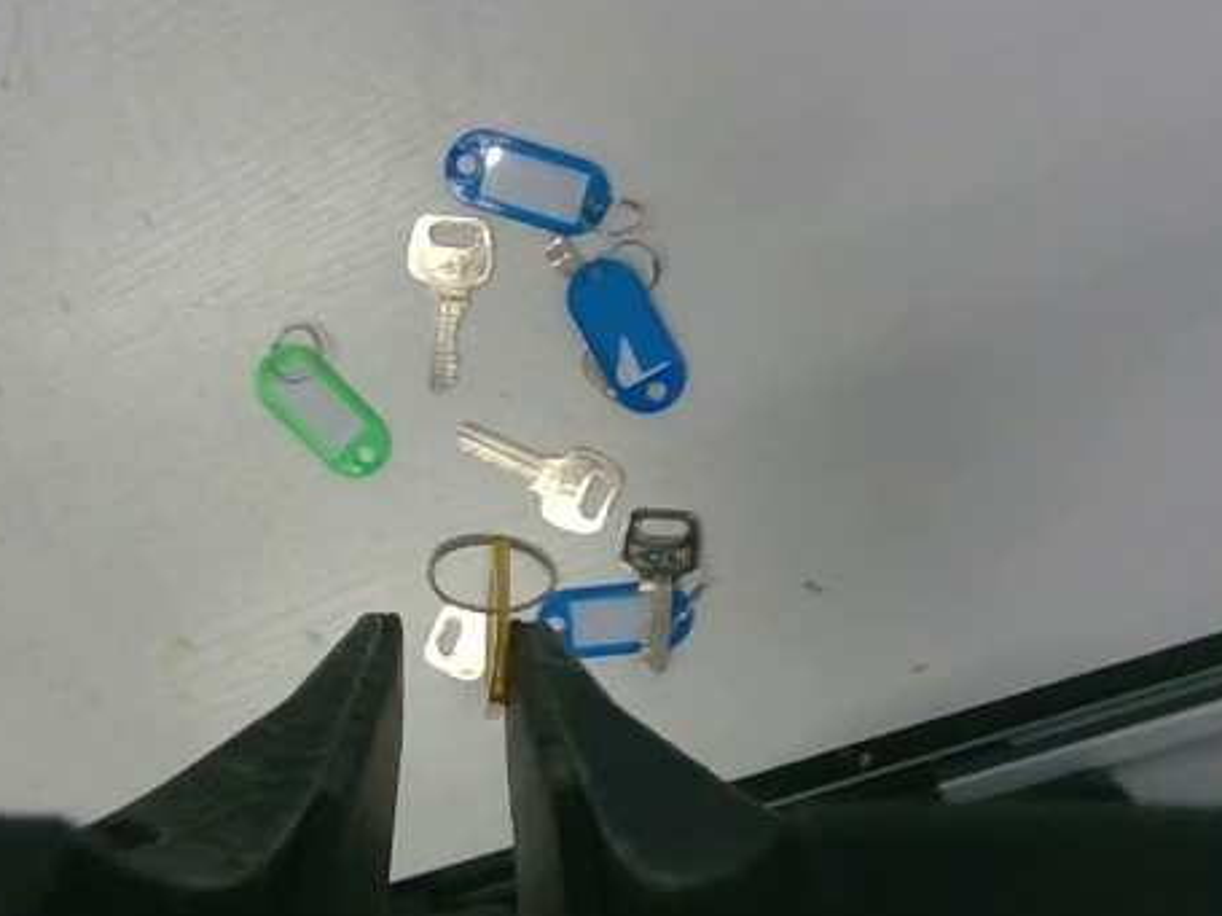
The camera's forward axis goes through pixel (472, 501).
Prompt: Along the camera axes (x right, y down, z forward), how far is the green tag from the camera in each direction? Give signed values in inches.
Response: (-1.9, -1.1, 13.0)

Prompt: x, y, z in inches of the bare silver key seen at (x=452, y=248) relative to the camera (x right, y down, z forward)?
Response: (-0.2, -3.0, 12.4)

